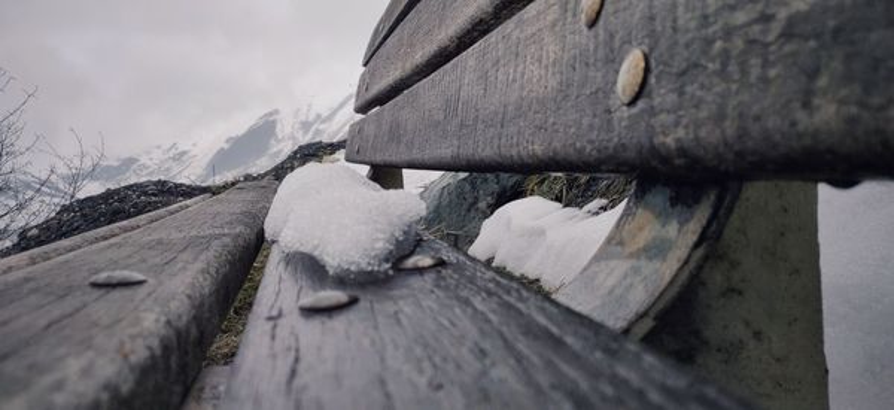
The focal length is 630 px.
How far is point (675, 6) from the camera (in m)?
0.27
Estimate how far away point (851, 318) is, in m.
0.50
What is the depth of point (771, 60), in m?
0.22
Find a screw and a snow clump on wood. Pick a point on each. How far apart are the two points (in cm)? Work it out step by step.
Screw: at (631, 76), depth: about 28.3 cm
Snow clump on wood: at (343, 219), depth: about 37.3 cm
Gap across the image: about 15.9 cm
Depth gap = 37.3 - 28.3 = 9.0 cm
Distance = sqrt(gap across the image^2 + depth gap^2) = sqrt(15.9^2 + 9.0^2) = 18.3 cm
